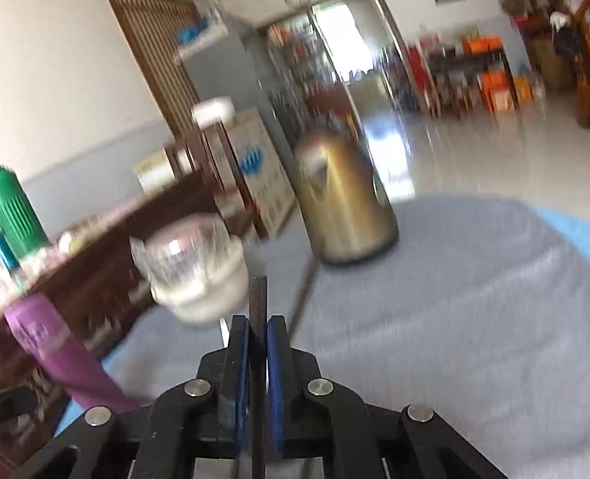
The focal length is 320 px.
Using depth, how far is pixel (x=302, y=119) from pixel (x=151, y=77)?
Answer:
around 1.86 m
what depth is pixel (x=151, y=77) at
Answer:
around 2.31 m
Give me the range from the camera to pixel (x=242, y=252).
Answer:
around 0.55 m
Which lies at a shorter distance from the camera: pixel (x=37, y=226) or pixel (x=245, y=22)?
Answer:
pixel (x=37, y=226)
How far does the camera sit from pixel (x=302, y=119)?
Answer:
around 3.64 m
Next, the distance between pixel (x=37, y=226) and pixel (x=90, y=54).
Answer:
around 1.78 m
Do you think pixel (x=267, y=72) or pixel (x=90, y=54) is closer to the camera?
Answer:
pixel (x=90, y=54)
